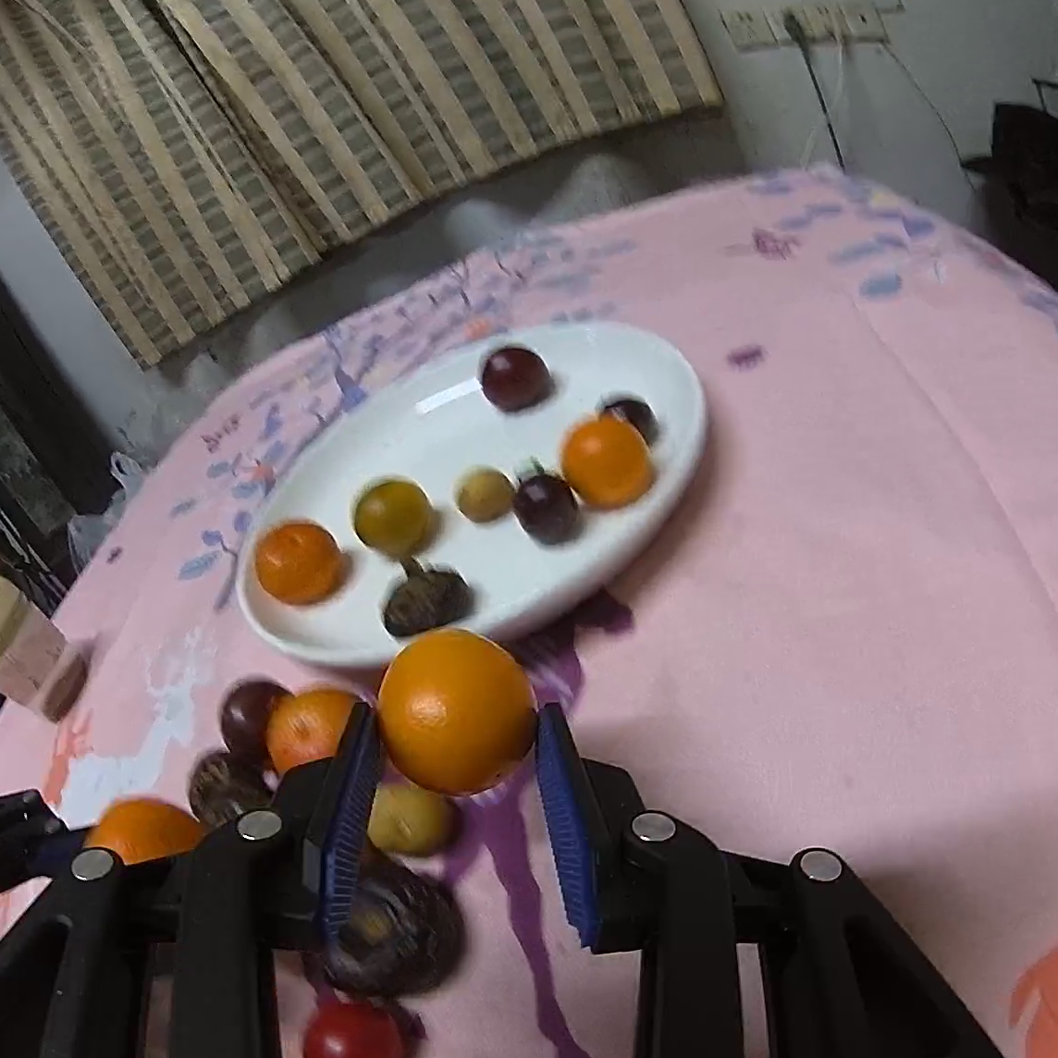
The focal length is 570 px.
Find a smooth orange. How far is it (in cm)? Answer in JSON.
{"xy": [456, 711], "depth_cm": 11.2}
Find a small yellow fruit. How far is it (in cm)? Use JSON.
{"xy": [485, 494], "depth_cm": 26.1}
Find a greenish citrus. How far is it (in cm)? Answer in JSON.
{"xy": [393, 517], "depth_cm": 26.5}
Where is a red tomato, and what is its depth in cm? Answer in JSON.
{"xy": [354, 1047], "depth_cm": 11.2}
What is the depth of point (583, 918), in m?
0.068
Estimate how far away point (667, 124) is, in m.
0.736
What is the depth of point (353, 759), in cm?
10.2
